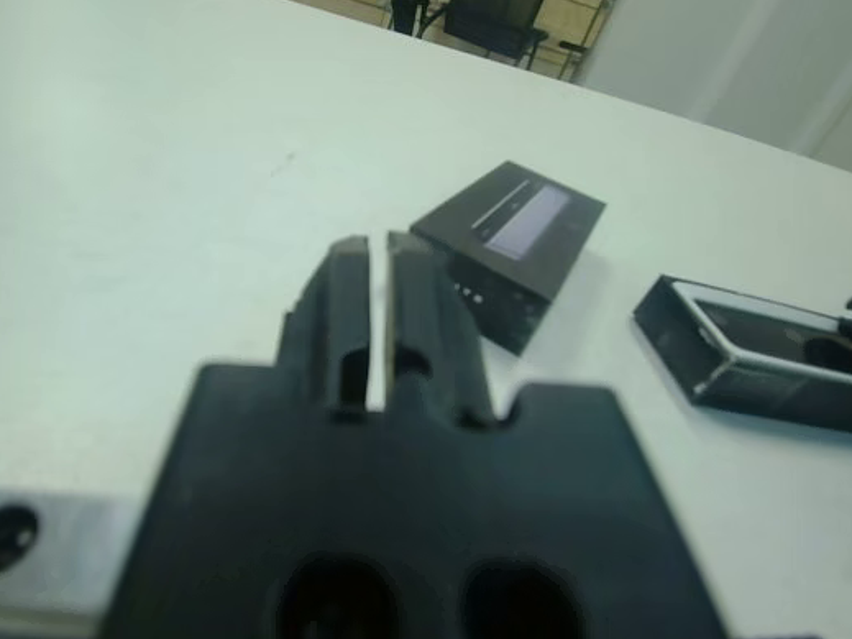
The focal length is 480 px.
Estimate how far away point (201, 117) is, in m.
0.262
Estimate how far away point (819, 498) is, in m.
0.150
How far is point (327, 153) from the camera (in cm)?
26.4
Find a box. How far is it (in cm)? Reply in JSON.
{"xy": [509, 234], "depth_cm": 18.3}
